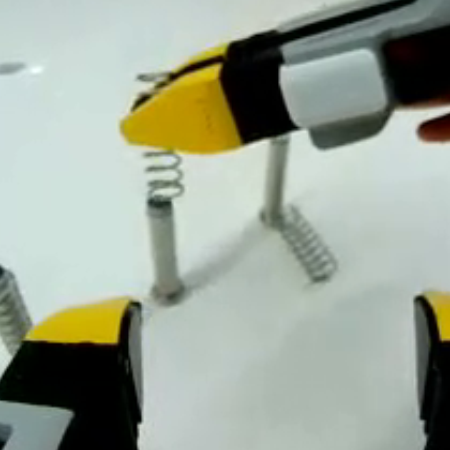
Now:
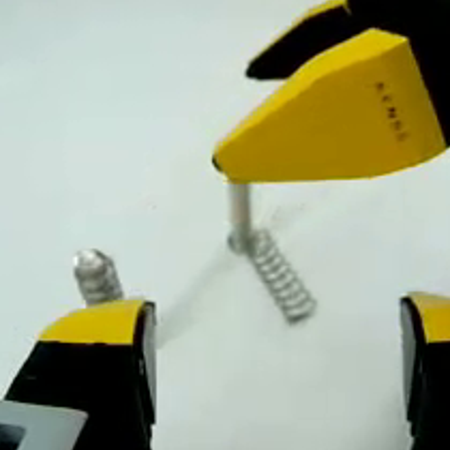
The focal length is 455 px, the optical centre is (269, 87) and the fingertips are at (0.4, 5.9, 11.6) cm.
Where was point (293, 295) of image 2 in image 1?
[317, 258]
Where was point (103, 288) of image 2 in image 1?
[166, 231]
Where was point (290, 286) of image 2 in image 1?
[314, 251]
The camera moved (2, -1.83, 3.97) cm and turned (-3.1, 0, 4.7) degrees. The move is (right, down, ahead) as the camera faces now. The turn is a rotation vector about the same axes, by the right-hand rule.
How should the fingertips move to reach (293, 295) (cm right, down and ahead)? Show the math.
Match in image 1: (317, 258)
Lens distortion: too large to triangulate
Depth by eye ≈ 19.1 cm
Right of the camera ≈ 1.1 cm
Down from the camera ≈ 9.4 cm
From the fingertips = (right, down, depth) - fingertips = (1.1, 9.4, 19.1) - (0.4, 5.9, 11.6) = (0.7, 3.5, 7.5) cm
Between the fingers? no
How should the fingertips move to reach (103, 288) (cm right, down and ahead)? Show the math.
Match in image 1: (166, 231)
Lens distortion: too large to triangulate
Depth by eye ≈ 14.4 cm
Right of the camera ≈ -5.9 cm
Down from the camera ≈ 7.2 cm
From the fingertips = (right, down, depth) - fingertips = (-5.9, 7.2, 14.4) - (0.4, 5.9, 11.6) = (-6.3, 1.3, 2.8) cm
Between the fingers? no
